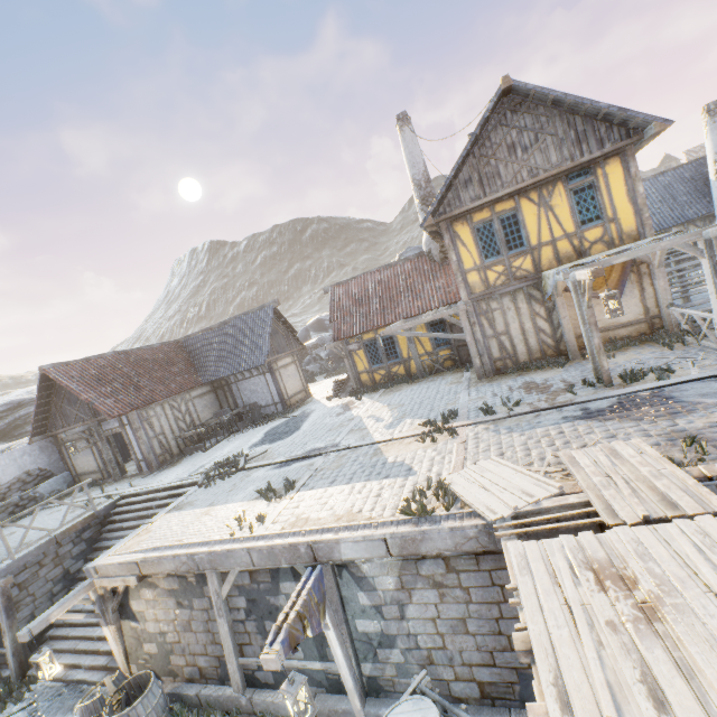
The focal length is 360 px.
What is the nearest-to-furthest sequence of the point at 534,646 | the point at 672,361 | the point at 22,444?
the point at 534,646
the point at 672,361
the point at 22,444

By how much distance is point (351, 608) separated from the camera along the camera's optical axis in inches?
256

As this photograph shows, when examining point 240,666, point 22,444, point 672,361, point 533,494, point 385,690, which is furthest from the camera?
point 22,444

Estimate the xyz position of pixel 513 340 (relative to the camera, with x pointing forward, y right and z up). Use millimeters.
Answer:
(12844, 5559, 662)

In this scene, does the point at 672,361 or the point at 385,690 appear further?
the point at 672,361

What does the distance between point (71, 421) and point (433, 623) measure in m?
18.4

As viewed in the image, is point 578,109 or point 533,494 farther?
point 578,109

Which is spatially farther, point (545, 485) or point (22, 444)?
point (22, 444)

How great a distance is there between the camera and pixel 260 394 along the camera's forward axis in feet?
65.7

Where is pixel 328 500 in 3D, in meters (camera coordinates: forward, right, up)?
(7.93, -0.66, -3.13)

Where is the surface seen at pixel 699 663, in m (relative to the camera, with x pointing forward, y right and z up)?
(2.70, 2.57, -2.30)

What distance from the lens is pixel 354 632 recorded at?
256 inches

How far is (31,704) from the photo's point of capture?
9438mm

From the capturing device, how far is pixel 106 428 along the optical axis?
1658cm

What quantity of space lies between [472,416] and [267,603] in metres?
6.65

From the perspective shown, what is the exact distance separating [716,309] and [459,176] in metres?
7.94

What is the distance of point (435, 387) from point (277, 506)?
827 centimetres

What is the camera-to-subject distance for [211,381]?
65.0 feet

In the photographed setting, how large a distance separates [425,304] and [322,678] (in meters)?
13.4

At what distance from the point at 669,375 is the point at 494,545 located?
6315mm

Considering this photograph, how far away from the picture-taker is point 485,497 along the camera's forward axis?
19.0 feet

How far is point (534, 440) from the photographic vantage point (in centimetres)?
750

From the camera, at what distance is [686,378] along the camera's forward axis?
790cm
